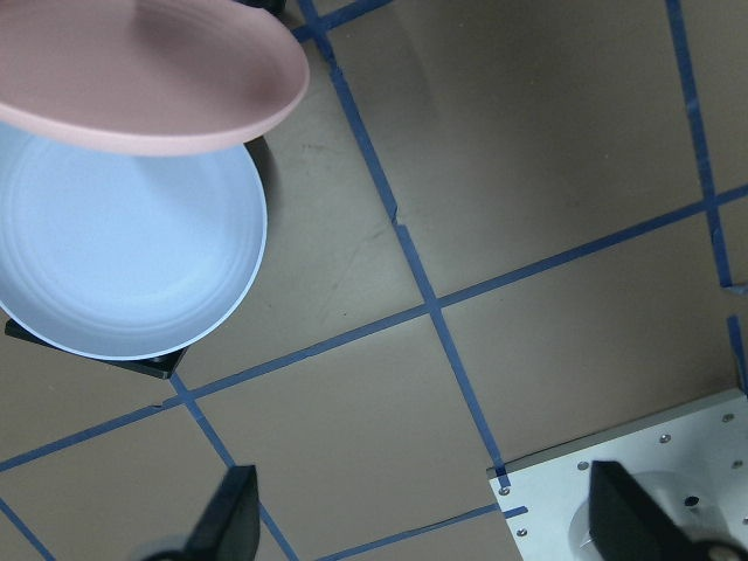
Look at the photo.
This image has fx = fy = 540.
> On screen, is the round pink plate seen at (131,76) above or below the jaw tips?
The round pink plate seen at (131,76) appears above the jaw tips in the image.
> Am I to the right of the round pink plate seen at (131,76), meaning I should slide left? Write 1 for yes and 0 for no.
1
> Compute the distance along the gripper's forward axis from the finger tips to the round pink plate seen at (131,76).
Around 12.5 cm forward.
